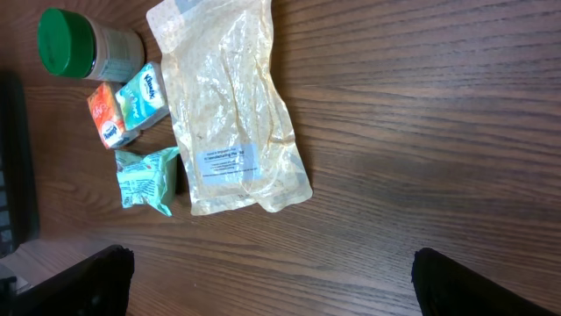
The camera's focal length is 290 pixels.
Estimate how far the surface at (149, 224) lies from the surface at (188, 207) in the physical scene. I get 3.4 in.
Now determine: the surface at (83, 247) or the surface at (145, 46), which is farther from the camera? The surface at (83, 247).
Report the depth value at the surface at (188, 207). Roughly 13.5 in.
Give me the range from the camera to the surface at (458, 234). Roughly 8.2 in from the viewpoint.
Which is the more faraway one, the surface at (223, 25) or the surface at (149, 224)? The surface at (149, 224) is deeper.
How far from the camera would you say the surface at (195, 91) is? The depth is 10.8 in.
Checking: how far is the surface at (458, 234) from the surface at (83, 247)? About 21.8 in, straight-line.
